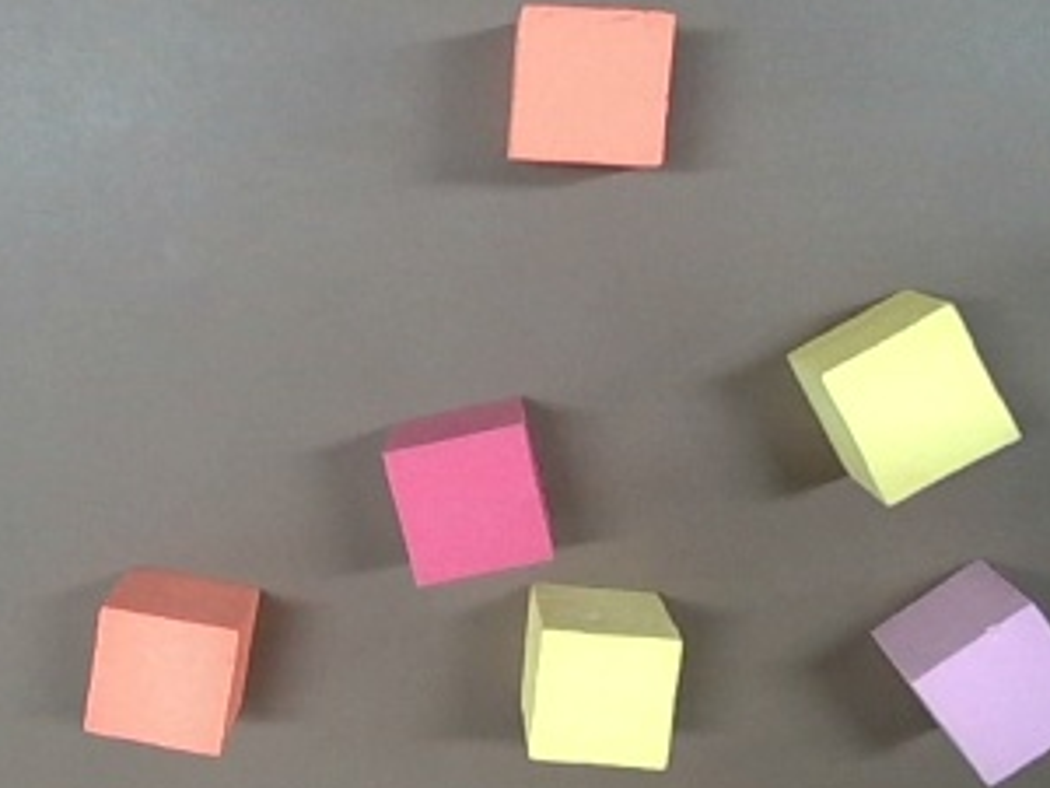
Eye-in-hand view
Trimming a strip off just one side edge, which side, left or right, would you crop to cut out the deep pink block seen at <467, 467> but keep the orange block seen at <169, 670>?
right
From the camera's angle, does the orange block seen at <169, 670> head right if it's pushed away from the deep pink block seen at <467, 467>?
no
